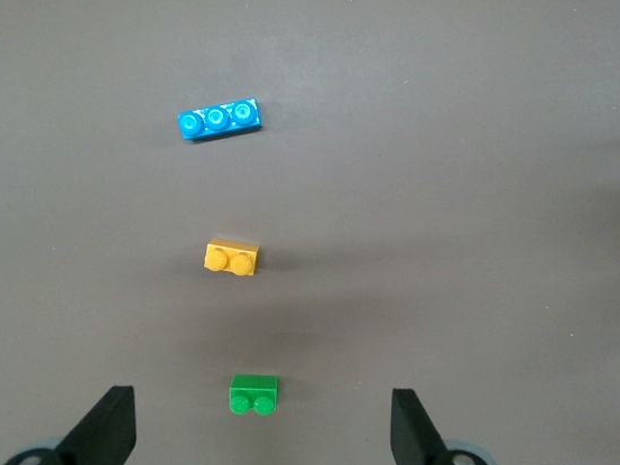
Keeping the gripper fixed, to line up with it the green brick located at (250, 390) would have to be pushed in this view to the right.
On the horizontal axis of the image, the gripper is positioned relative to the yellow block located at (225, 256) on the right.
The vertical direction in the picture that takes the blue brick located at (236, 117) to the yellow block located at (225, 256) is down.
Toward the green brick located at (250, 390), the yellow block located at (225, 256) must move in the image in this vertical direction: down.
